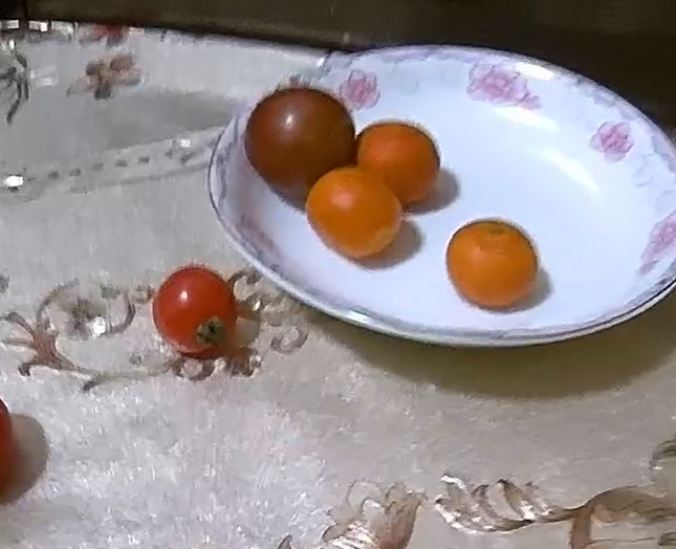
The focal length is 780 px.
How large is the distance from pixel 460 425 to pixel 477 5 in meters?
0.213

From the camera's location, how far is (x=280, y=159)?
0.931 ft

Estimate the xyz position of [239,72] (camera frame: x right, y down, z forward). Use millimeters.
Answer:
(-47, -104, 388)

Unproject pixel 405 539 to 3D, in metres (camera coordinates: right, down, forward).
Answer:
(0.020, 0.072, 0.206)

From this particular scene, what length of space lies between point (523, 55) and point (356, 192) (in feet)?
0.476

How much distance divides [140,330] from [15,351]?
0.046 m

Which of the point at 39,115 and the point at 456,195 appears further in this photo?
the point at 39,115

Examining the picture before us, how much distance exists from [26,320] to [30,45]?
0.749ft

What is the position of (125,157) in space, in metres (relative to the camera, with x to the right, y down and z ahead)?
(-0.095, -0.055, 0.346)

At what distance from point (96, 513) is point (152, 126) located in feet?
0.681

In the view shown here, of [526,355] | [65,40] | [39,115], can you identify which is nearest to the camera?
[526,355]

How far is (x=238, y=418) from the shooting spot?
239 mm

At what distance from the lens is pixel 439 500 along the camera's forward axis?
0.215m

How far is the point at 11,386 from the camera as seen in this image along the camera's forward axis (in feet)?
0.812

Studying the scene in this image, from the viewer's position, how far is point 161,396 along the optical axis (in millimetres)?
245

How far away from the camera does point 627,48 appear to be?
334mm

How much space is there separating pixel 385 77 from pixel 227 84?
3.34 inches

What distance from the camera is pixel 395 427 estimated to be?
234mm

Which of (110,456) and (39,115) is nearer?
(110,456)

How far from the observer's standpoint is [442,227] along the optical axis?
0.965ft

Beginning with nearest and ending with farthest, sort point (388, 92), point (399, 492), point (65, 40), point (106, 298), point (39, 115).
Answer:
point (399, 492), point (106, 298), point (388, 92), point (39, 115), point (65, 40)

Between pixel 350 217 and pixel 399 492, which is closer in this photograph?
pixel 399 492

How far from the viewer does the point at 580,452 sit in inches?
8.90
